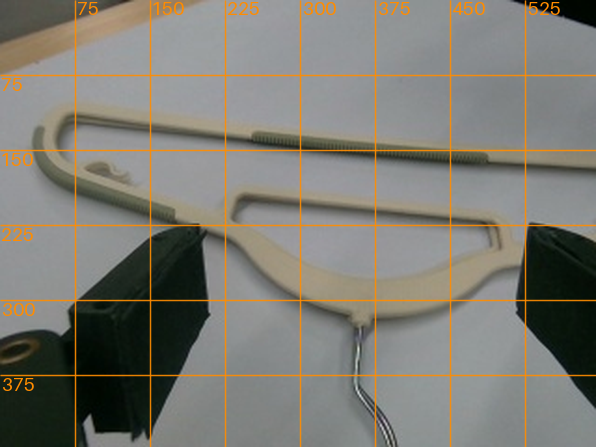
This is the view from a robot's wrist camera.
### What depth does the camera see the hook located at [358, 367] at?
About 17.1 cm

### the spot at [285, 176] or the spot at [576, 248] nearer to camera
The spot at [576, 248]

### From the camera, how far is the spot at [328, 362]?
About 17.5 cm

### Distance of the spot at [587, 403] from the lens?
About 16.1 cm

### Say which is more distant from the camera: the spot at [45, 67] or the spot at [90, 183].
The spot at [45, 67]

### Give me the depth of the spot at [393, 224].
About 22.3 cm

